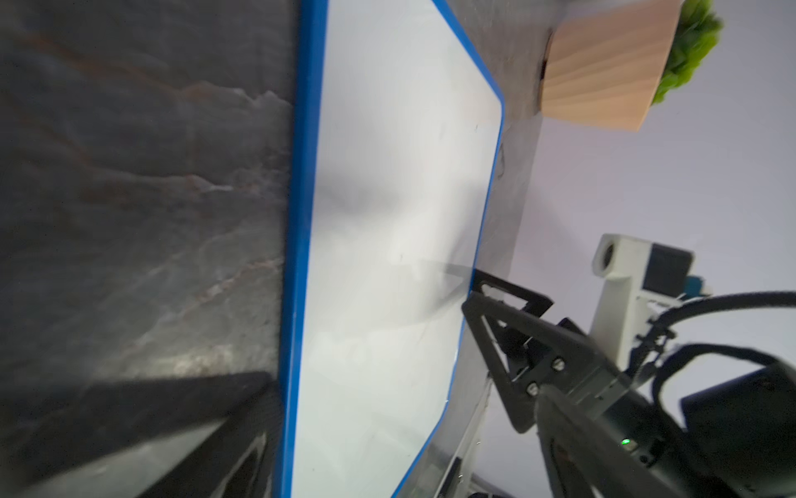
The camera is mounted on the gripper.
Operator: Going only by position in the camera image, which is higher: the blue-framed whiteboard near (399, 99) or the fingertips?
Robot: The blue-framed whiteboard near (399, 99) is higher in the camera image.
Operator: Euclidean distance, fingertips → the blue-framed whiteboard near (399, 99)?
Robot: Measured from the fingertips, the blue-framed whiteboard near (399, 99) is 11.1 cm away.
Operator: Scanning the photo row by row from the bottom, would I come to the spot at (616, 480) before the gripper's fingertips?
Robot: Yes.
